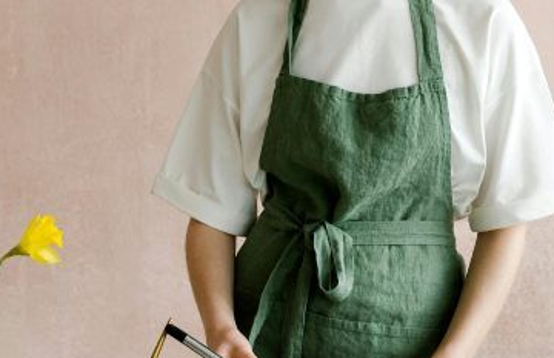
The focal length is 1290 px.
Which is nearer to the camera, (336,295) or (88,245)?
(336,295)

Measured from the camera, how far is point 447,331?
1.61 meters

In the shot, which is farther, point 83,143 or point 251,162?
point 83,143

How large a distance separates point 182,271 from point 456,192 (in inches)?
39.2

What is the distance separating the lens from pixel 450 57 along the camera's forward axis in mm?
1612

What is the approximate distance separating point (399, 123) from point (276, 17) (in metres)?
0.25

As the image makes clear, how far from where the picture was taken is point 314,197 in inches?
63.3

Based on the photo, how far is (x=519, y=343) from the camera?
2486 mm

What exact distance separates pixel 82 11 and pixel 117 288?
0.54m

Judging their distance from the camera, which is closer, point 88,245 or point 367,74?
point 367,74

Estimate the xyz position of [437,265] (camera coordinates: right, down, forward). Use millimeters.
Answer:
(202, 108, 1617)

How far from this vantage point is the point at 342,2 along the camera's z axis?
5.46 ft

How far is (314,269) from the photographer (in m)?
1.59

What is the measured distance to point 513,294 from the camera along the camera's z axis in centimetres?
246

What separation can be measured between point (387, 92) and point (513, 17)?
0.66 ft

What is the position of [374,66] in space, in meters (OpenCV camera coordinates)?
(0.12, -0.14, 1.63)

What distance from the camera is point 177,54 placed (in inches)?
97.4

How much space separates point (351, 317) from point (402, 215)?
0.46ft

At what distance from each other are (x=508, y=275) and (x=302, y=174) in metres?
0.29

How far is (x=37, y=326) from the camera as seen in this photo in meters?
2.54

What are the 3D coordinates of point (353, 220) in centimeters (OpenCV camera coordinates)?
(9, 5, 159)
